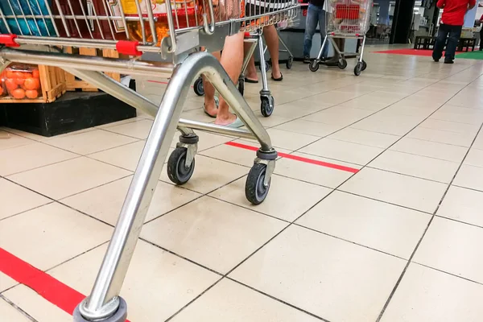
what is distance of the standing person seen at (233, 72) to the camera
(Unit: meters) Answer in a sentence.

The depth is 2.68 m.

is the red floor marking strip seen at (299, 158) behind the wooden crate seen at (83, 84) depth-wise
True or false?

false

The shopping cart in background seen at (262, 64) closer than the point at (77, 240)? True or false?

false

Is the point at (392, 267) less than 1 m away from where the picture was taken? True or false?

false

If you measured straight from the red floor marking strip seen at (299, 158) to the wooden crate seen at (83, 84) with a ruler, what would you get? (Unit: meters) Tell me briefly.

Around 1.21 m.

